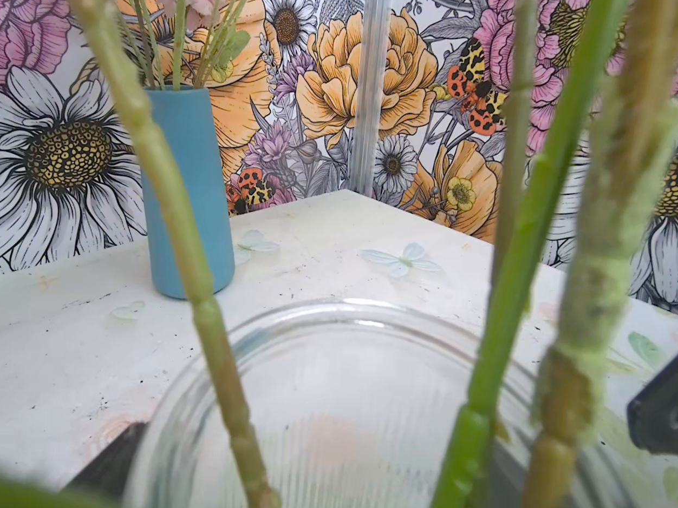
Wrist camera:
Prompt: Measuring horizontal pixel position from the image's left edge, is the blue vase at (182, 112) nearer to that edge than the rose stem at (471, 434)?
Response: Yes

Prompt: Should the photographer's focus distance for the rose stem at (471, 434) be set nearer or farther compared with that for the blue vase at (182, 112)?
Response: Nearer

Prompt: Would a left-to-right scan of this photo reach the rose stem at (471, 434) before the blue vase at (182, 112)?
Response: No

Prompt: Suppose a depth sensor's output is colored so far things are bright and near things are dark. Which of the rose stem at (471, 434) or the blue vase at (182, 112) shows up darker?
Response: The rose stem

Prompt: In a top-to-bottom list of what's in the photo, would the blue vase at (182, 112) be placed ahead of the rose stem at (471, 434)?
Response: Yes

